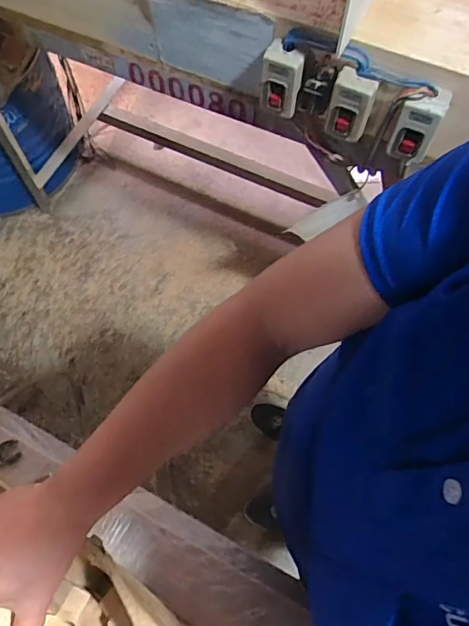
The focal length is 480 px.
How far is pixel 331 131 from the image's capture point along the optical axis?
75.6cm

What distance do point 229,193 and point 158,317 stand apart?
0.531m

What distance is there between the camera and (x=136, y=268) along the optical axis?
5.310ft

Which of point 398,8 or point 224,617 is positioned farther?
point 398,8

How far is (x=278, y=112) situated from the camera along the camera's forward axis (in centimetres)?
76.6

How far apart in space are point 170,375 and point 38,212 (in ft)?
5.234

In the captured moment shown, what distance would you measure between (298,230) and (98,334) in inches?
33.41

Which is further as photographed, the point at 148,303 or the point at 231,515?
the point at 148,303

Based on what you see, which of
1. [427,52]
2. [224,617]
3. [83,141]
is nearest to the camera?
[224,617]

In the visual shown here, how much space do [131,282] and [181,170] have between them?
0.488m

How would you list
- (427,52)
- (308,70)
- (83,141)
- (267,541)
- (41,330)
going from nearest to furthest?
(427,52) → (308,70) → (267,541) → (41,330) → (83,141)

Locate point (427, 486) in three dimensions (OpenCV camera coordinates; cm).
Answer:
(10.0, 8.9, 25.0)

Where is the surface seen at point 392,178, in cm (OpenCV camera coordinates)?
(27.7, -23.5, 84.4)

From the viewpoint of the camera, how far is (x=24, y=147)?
153.1 centimetres

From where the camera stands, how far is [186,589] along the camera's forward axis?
0.551m

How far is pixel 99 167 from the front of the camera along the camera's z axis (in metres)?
1.817

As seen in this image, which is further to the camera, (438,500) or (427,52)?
(427,52)

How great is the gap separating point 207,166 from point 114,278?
0.520 metres

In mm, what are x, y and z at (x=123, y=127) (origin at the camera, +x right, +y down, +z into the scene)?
(-411, -684, 1766)

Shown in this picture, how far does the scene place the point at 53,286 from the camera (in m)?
1.622

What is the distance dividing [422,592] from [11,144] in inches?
63.56

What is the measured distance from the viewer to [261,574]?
57.9 cm

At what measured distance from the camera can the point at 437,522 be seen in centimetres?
24.2
